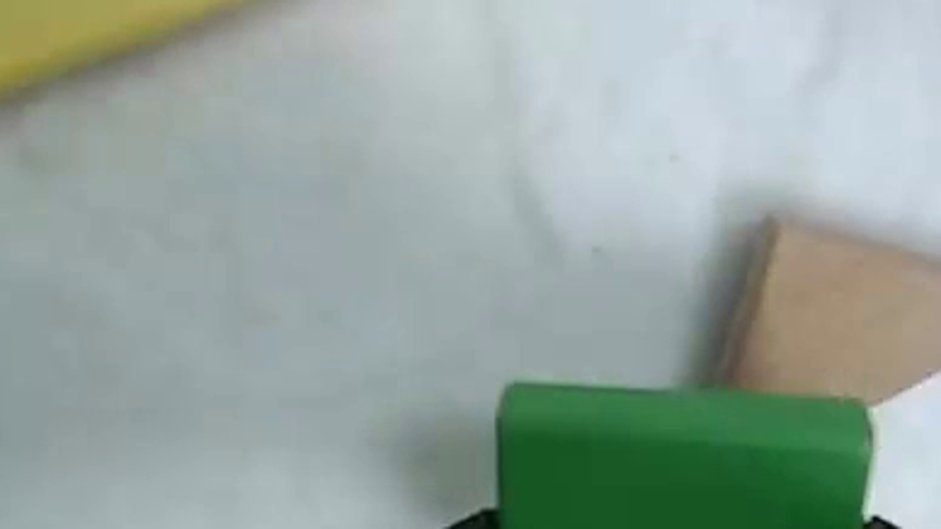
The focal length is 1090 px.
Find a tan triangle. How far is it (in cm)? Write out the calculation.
Location: (842, 316)
Endpoints: (877, 401), (914, 253)
Size in the image = √((914 - 877)² + (401 - 253)²) = 153 px
True size ≈ 1.7 cm
Depth = focal length · true size / size in the image = 1090 · 1.7 / 153 = 12.1 cm
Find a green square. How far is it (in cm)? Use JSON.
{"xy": [680, 527], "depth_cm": 11.3}
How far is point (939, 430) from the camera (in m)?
0.136
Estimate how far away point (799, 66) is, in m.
0.123
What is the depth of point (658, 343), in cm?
13.3
